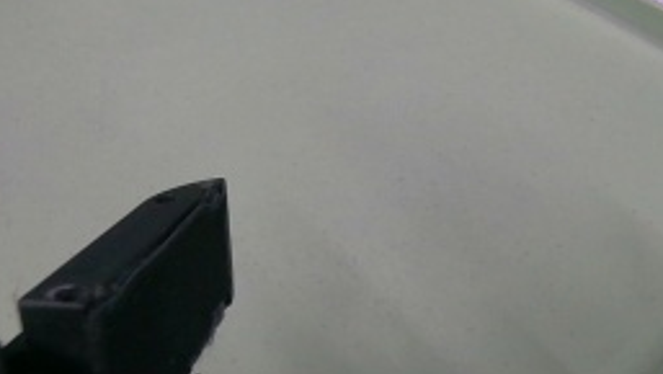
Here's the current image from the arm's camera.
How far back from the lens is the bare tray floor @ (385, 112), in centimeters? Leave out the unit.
17.8
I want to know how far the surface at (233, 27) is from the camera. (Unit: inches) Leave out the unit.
8.4
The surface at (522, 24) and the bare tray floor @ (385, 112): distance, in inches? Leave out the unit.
2.5
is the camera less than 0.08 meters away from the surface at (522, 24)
Nope
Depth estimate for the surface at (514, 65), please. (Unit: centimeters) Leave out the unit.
18.2
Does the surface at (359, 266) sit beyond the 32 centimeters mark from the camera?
Nope
